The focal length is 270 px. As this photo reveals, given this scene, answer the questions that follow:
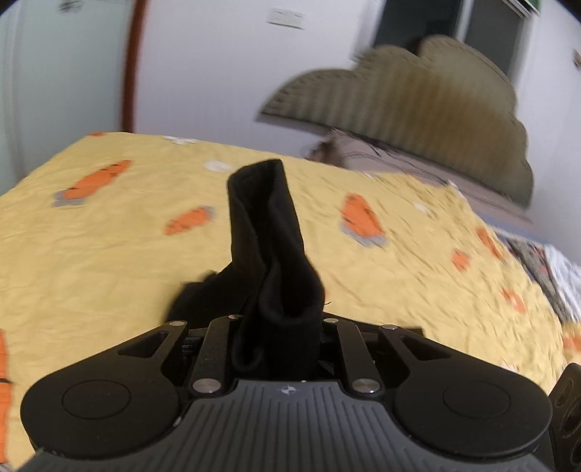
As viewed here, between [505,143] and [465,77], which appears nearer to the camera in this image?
[465,77]

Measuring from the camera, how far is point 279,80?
3.858 feet

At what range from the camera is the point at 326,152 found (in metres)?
1.211

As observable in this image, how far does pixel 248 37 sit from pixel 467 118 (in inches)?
51.14

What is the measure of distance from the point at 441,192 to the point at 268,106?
90.0 centimetres

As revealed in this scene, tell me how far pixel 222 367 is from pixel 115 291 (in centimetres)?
30.6

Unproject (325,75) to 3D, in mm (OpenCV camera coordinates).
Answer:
(183, -822, 1129)

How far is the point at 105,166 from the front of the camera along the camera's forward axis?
0.509m

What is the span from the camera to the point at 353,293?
39.7 cm

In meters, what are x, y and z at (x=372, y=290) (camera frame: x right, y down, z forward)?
(0.133, 0.072, 0.412)

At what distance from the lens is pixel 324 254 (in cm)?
45.3

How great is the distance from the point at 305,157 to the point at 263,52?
0.612 metres

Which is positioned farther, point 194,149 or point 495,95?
point 495,95

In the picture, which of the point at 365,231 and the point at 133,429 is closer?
the point at 133,429

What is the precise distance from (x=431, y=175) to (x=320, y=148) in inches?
21.52

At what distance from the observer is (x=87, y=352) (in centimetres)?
22.2

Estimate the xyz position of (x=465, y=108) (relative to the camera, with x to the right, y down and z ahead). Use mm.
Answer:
(1037, -793, 1188)

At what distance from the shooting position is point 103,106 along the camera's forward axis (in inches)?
38.18

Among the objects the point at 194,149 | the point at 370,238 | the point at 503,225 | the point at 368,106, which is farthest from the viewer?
the point at 368,106

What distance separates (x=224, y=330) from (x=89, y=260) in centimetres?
34.8

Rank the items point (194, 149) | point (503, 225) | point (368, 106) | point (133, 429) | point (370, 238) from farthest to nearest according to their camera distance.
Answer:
1. point (368, 106)
2. point (503, 225)
3. point (194, 149)
4. point (370, 238)
5. point (133, 429)

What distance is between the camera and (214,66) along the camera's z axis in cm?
111.0

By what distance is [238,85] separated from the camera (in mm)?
1180
